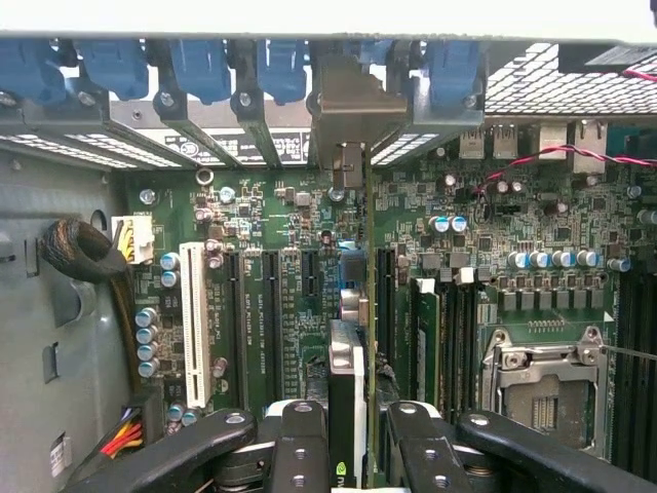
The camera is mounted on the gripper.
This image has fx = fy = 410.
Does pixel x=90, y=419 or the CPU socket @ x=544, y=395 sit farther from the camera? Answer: CPU socket @ x=544, y=395
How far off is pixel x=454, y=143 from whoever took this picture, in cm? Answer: 21.0
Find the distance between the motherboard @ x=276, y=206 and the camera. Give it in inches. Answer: 8.6
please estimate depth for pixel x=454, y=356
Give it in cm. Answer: 22.7
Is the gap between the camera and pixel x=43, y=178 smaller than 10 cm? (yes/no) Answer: No.
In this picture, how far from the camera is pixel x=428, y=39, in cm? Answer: 7.1
